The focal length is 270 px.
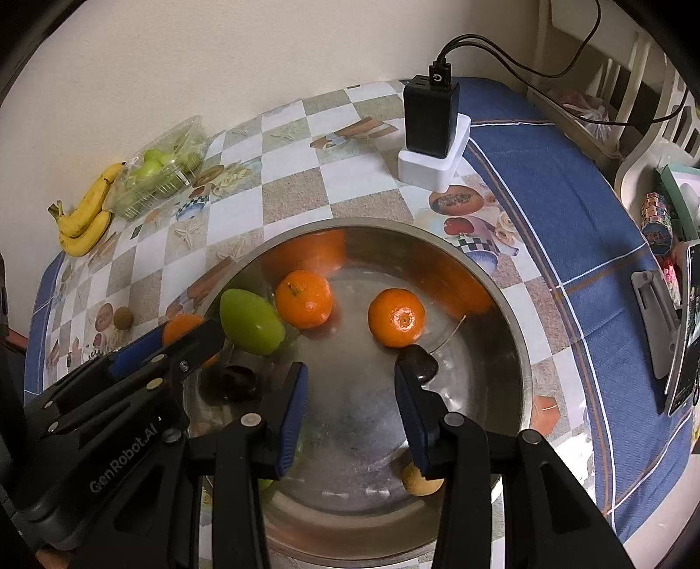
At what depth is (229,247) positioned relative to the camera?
0.242m

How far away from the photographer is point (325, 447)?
0.164 meters

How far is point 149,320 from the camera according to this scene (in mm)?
231

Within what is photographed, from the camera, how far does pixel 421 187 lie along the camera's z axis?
23.1 centimetres

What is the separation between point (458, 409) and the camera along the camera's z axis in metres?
0.157

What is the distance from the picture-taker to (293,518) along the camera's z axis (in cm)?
13.5

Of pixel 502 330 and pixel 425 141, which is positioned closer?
pixel 502 330

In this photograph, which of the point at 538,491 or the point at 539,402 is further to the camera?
the point at 539,402

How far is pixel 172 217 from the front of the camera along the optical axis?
28.1cm

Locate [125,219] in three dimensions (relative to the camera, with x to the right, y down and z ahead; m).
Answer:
(-0.376, -0.138, 0.320)

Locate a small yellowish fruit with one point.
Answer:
(420,482)

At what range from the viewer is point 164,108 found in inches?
10.74

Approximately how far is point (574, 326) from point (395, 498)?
0.616 ft

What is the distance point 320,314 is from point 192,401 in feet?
0.382

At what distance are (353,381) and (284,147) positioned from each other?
0.928 feet

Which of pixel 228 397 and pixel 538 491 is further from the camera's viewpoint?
pixel 228 397

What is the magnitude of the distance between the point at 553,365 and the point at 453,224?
0.142 metres

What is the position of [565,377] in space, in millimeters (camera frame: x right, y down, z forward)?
(163, 57, 147)
